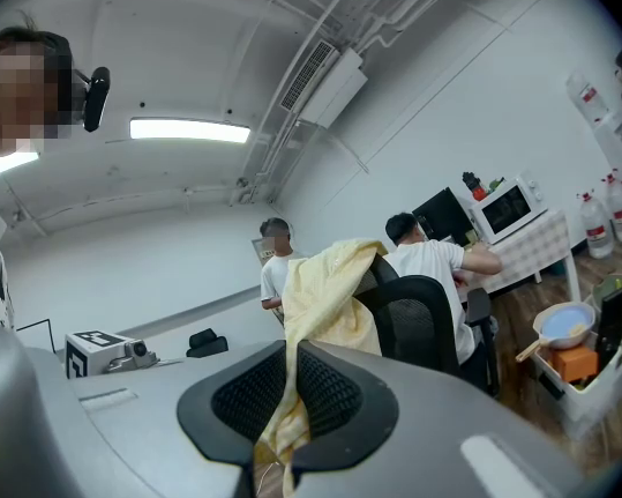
**Would the point at (343, 141) be farther from the viewpoint than the point at (204, 142)?**
Yes

**Is the separation between the point at (182, 218) and the camera under 100 centimetres?**
No

**Which object has the greater depth, the point at (148, 336) or the point at (256, 194)? Answer in a sentence.**
Between the point at (148, 336) and the point at (256, 194), the object deeper in the scene is the point at (256, 194).

